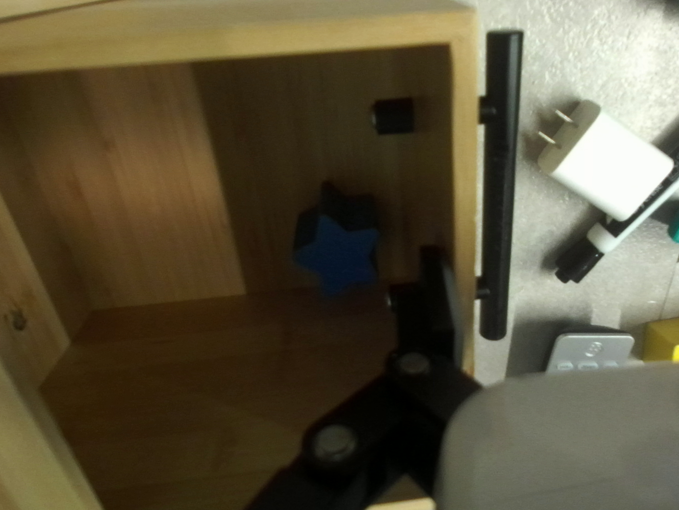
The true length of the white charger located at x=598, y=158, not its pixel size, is 58 millimeters.
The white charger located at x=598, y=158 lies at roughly 256 millimeters from the camera.
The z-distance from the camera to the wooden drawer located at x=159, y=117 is 235 millimeters.
